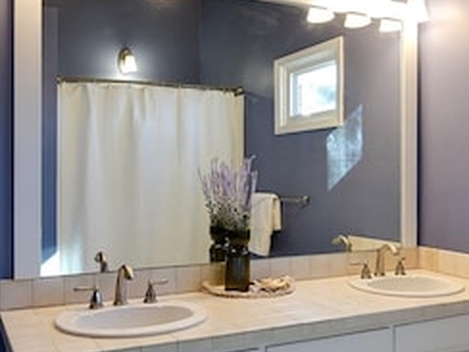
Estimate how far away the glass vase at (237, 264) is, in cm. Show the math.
Edges: (237, 228), (237, 291)
Real span ≈ 24.9 cm
Span in the image = 291 - 228 = 63 px
Focal length ≈ 540 px
Depth = focal length * real span / span in the image = 540 * 24.9 / 63 = 213.4 cm
